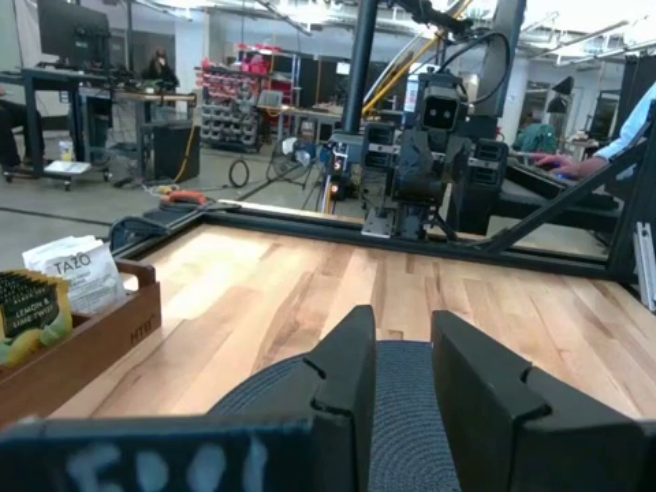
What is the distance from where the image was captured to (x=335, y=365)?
0.07 meters

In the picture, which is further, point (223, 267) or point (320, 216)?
point (320, 216)

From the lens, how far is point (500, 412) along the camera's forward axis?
0.06 m

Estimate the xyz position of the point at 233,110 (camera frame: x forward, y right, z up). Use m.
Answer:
(3.951, -0.816, 1.184)

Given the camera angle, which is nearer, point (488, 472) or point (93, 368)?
point (488, 472)

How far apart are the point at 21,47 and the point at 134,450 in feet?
14.98

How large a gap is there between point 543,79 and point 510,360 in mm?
3877

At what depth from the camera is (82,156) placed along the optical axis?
360.1cm

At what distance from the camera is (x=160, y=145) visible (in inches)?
136.83

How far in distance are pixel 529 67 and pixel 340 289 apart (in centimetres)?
354.9

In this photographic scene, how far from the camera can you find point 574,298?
48.3cm

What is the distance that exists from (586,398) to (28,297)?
358 mm

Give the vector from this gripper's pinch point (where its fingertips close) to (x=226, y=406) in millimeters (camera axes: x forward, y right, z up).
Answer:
(196, -88, -88)

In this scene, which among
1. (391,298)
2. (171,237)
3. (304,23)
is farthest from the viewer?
(304,23)

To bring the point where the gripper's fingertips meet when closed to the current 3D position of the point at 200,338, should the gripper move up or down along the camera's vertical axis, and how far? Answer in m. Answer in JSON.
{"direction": "down", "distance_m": 0.056}

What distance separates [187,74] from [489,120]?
4.06 meters

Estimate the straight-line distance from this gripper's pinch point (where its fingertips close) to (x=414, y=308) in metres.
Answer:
0.34

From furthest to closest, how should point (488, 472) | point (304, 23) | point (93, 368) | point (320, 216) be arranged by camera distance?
point (304, 23)
point (320, 216)
point (93, 368)
point (488, 472)

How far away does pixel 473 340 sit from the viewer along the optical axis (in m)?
0.08

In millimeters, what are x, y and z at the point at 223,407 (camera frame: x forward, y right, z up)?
(301, -69, -108)

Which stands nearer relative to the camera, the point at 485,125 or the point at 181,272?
the point at 181,272

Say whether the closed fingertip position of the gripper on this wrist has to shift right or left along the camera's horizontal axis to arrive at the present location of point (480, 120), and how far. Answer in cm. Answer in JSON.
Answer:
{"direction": "right", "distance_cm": 18.3}

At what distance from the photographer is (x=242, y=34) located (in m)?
3.90

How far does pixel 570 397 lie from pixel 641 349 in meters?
0.44

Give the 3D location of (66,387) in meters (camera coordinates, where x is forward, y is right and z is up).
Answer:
(0.313, -0.176, -0.096)

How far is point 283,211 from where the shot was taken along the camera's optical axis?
2.173 feet

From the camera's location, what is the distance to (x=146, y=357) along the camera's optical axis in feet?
1.15
